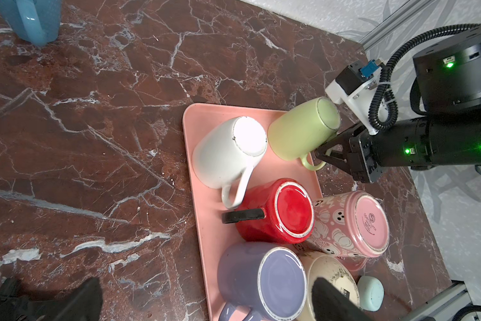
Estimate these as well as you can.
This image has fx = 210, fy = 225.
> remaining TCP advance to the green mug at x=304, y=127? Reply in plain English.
The fingertips would come level with the green mug at x=304, y=127 after a forward move of 28.5 centimetres.
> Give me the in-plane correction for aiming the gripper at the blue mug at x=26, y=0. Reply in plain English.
Pointing the fingers straight at the blue mug at x=26, y=0 calls for a shift of 18.2 centimetres left and 13.4 centimetres up.
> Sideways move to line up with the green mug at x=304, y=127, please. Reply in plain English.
The side offset from the fingertips to the green mug at x=304, y=127 works out to 16.3 centimetres right.
